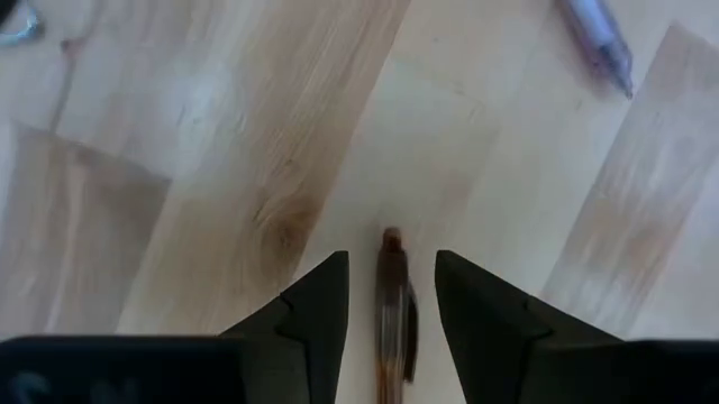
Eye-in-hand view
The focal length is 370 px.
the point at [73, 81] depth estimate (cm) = 9.7
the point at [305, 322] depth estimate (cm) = 6.4
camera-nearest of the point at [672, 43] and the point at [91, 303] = point at [91, 303]
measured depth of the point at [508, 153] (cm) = 12.5
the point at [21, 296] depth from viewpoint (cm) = 10.2
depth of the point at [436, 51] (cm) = 11.5
